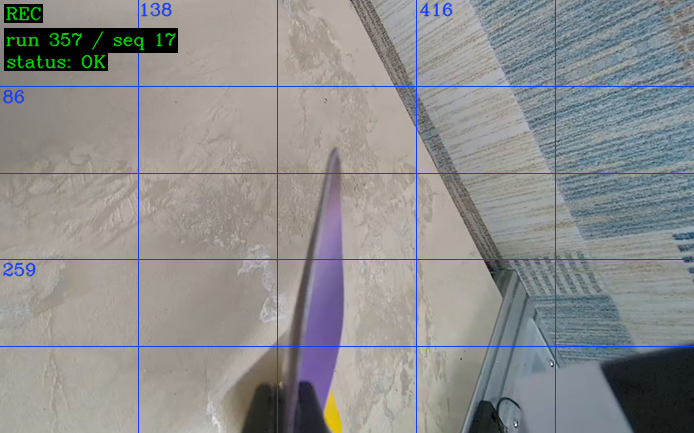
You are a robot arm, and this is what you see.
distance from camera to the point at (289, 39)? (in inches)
14.8 inches.
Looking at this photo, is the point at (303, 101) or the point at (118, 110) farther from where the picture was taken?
The point at (303, 101).
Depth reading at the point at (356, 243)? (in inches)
15.3 inches.
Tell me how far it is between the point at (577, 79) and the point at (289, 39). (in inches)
13.1 inches.
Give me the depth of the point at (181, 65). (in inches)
11.1 inches.
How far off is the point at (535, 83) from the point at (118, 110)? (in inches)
18.4 inches.
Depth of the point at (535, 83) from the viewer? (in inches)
19.7 inches.
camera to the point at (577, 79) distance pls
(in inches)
18.8 inches.
